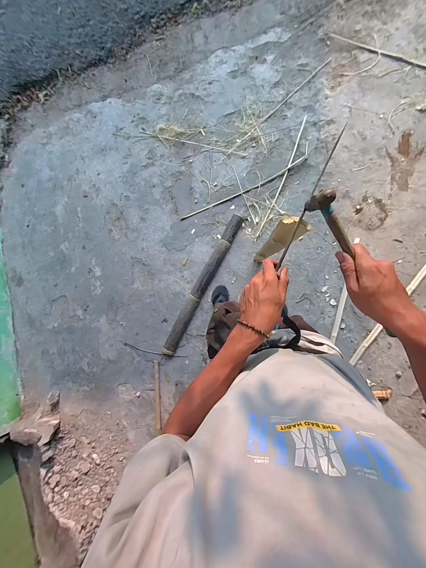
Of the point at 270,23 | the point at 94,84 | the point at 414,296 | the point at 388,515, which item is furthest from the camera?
the point at 94,84

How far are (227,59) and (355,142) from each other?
1.190m

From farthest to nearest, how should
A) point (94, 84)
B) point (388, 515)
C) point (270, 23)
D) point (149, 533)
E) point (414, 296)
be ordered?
1. point (94, 84)
2. point (270, 23)
3. point (414, 296)
4. point (149, 533)
5. point (388, 515)

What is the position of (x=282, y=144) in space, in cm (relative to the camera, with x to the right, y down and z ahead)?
(49.4, -98.9, 154.8)

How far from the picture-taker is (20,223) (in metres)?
1.900

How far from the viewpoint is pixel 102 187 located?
5.829 feet

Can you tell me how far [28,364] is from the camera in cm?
195.3

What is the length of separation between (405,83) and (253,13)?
4.091 ft

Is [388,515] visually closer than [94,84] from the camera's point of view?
Yes

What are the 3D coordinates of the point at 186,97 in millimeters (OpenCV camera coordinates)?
(-212, -1477, 1720)

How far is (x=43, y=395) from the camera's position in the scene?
6.059ft

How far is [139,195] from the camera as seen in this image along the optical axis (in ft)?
5.637

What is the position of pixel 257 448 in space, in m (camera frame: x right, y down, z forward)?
(0.044, 0.166, 0.219)

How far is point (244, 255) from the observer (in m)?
1.543

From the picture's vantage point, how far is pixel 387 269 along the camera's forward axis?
33.2cm

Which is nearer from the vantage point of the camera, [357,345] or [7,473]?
[357,345]

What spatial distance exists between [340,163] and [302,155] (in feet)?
0.832

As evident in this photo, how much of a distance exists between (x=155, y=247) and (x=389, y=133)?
176.8 centimetres

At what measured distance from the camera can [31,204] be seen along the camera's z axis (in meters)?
1.900

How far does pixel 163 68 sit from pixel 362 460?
257.8cm

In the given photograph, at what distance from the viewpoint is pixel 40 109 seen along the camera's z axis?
1985 millimetres

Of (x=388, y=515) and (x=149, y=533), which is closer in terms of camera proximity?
(x=388, y=515)

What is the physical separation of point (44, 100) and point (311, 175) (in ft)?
7.926
